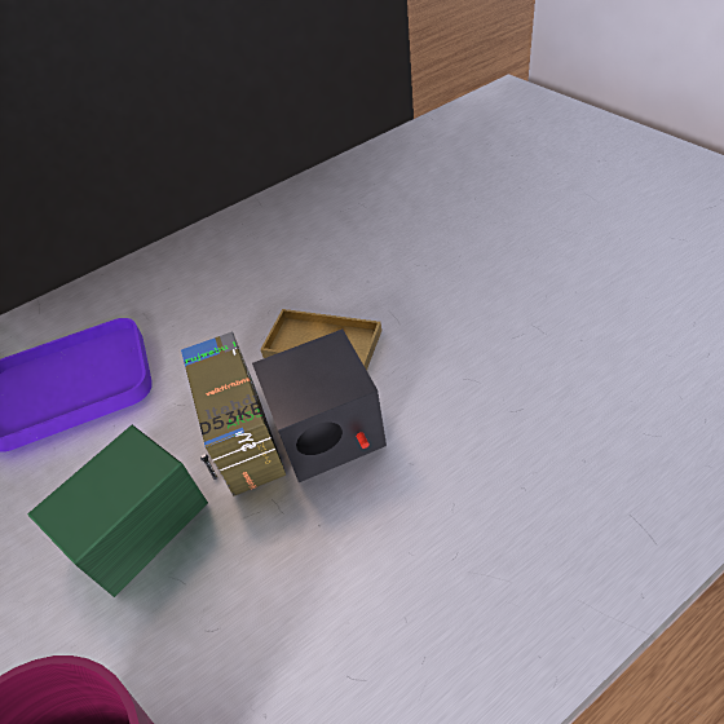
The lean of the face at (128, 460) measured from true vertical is 90°.
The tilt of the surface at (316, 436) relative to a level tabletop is 89°.
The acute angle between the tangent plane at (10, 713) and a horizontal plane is 81°.
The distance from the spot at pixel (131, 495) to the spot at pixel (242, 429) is 7 cm.
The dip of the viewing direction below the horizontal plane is 48°.
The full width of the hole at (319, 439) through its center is 3 cm.
